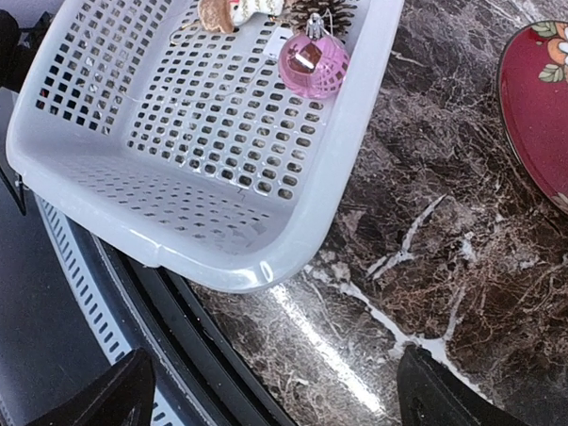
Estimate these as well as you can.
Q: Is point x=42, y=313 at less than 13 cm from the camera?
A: No
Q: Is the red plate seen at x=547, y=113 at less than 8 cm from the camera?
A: No
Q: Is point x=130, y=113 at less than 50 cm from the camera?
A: Yes
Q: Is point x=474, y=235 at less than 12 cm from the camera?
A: No
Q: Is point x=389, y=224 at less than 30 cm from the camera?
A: Yes
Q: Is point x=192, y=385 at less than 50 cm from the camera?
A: Yes
